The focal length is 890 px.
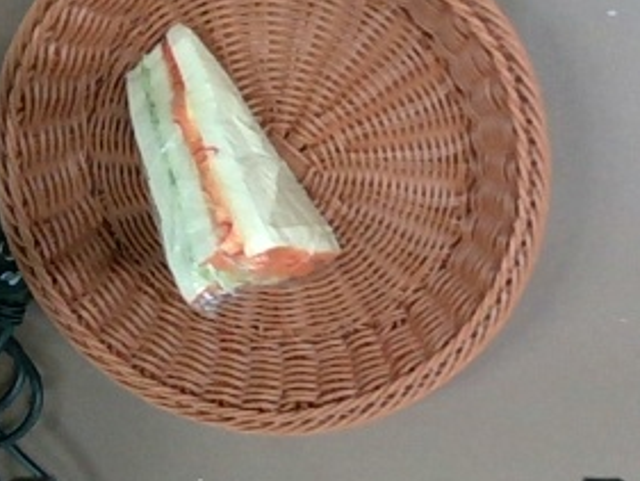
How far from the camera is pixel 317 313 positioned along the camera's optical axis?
1.725 feet

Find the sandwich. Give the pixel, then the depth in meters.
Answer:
[215,174], 0.417 meters

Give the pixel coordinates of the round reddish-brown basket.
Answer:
(411,87)

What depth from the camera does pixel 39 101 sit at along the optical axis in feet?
1.573

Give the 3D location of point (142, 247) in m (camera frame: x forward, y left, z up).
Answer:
(0.528, 0.103, -0.004)

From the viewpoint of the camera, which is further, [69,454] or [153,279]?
[69,454]

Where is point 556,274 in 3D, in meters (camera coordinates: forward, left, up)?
(0.515, -0.141, -0.020)

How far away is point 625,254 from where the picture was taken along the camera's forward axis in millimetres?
506

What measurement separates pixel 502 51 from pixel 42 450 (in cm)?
39.0

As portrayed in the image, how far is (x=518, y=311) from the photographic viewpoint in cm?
52.5

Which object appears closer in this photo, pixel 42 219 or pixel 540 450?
pixel 42 219

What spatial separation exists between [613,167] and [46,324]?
357 mm

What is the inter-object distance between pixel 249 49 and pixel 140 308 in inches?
6.47

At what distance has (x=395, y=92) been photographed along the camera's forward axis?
1.572 feet

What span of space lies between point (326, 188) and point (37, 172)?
0.157 metres

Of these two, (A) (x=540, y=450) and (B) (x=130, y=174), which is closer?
(B) (x=130, y=174)

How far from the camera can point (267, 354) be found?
0.531 metres

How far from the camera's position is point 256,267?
40.4 cm

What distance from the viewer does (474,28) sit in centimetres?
42.3
